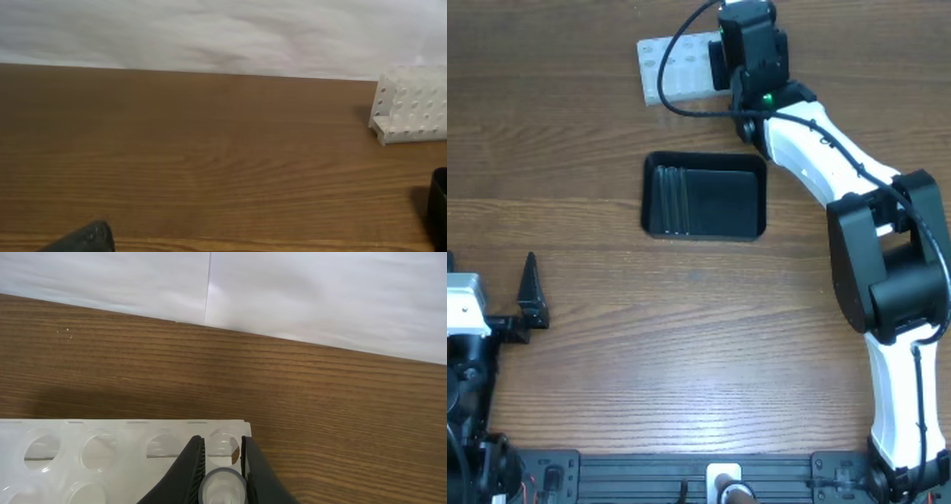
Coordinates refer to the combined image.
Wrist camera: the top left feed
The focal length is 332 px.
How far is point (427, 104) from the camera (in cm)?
44.0
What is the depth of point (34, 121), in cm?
46.1
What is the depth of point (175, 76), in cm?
61.2
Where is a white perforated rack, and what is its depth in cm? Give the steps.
Position in the image: (443, 104)
Edge pixels: (441, 66), (444, 140)
Size in pixels = sqrt((444 - 441)^2 + (140 - 66)^2) = 74 px
Real size ≈ 10.4 cm
Depth = focal length * real size / size in pixels = 332 * 10.4 / 74 = 46.7 cm
